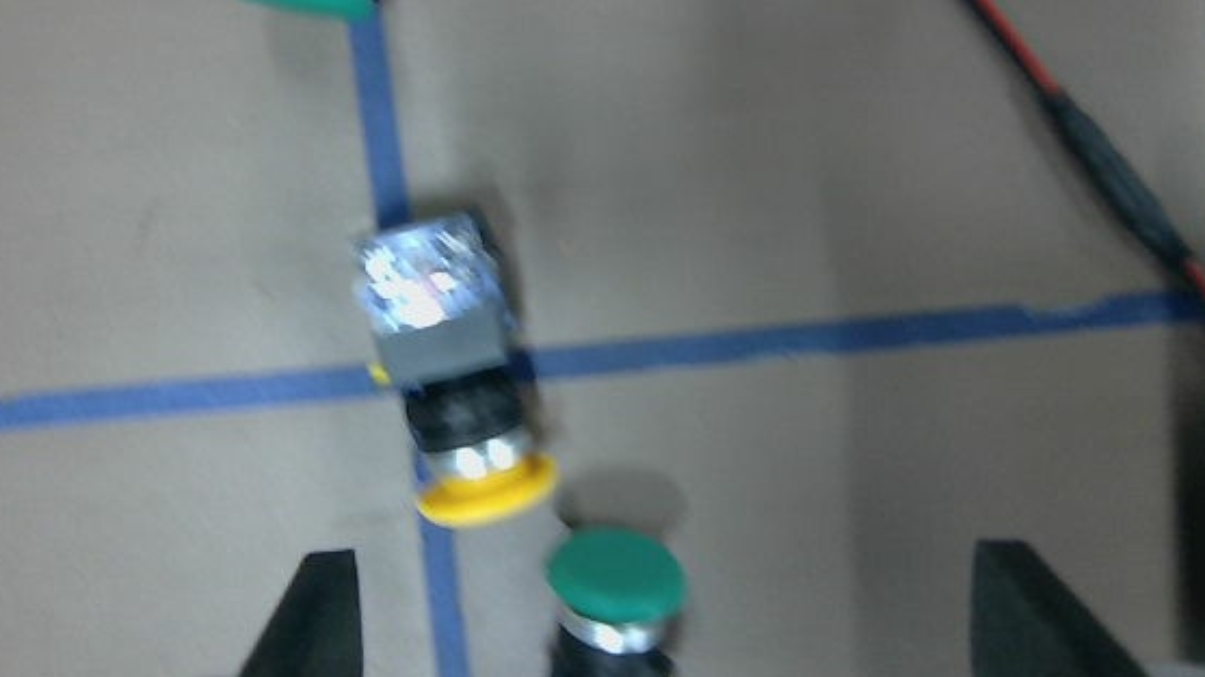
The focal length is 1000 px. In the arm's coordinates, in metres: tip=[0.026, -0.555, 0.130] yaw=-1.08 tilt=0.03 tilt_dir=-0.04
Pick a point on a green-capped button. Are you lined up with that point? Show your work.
Green-capped button: pixel (613, 587)
Where the gripper would land: (619, 370)
Offset right in the picture ≈ -0.004 m
Offset up in the picture ≈ -0.051 m
Picture right, in the arm's axes = (cos(yaw), sin(yaw)) = (cos(-1.08), sin(-1.08)) = (0.471, -0.882)
Picture up, in the arm's axes = (-sin(yaw), cos(yaw)) = (0.882, 0.471)
Move = offset right × picture right + offset up × picture up = -0.004 × (0.471, -0.882) + (-0.051) × (0.882, 0.471) = (-0.047, -0.020) m
Goal = tip + move = (0.026, -0.555) + (-0.047, -0.020) = (-0.021, -0.575) m
Distance to move = √((-0.047)² + (-0.020)²) = 0.051 m
Lined up (within 0.02 m)? 0.051 ≥ 0.02, so no
